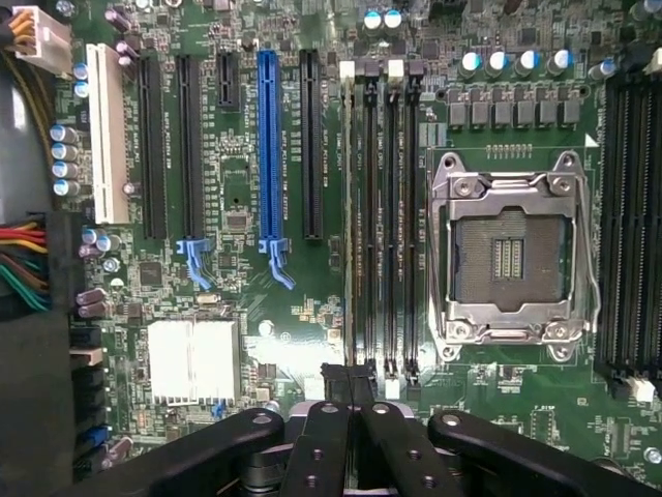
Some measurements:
<question>From the camera, how far is pixel (169, 433) (cm)?</question>
<answer>Somewhere near 22.2 cm.</answer>
<question>Along the viewing direction, how far away is pixel (661, 289) (cm)?</question>
<answer>It's roughly 19.3 cm from the lens.</answer>
<question>Based on this photo, what's the distance between pixel (169, 433) and pixel (432, 117) (cm)?</question>
<answer>My estimate is 21.7 cm.</answer>
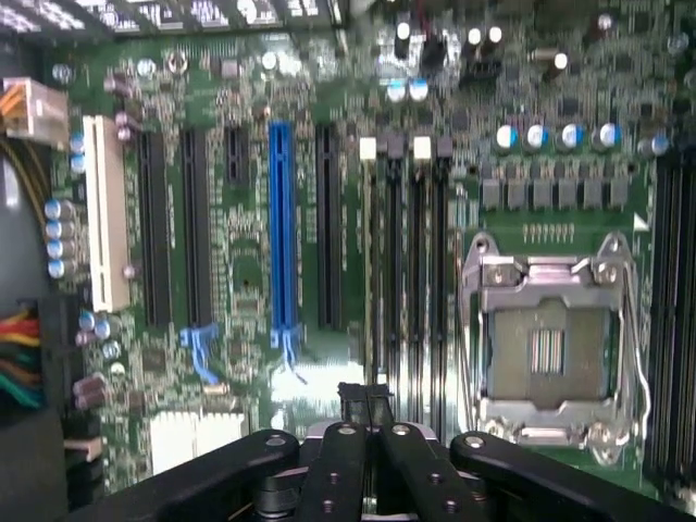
<question>From the camera, how far is pixel (392, 433) (cm)?</question>
<answer>Somewhere near 10.8 cm.</answer>
<question>Along the viewing direction, how far away is pixel (564, 201) (cm)?</question>
<answer>It's roughly 17.9 cm from the lens.</answer>
<question>Based on this photo, what's the distance between pixel (117, 186) and pixel (392, 433) (cm)?</question>
<answer>My estimate is 16.7 cm.</answer>
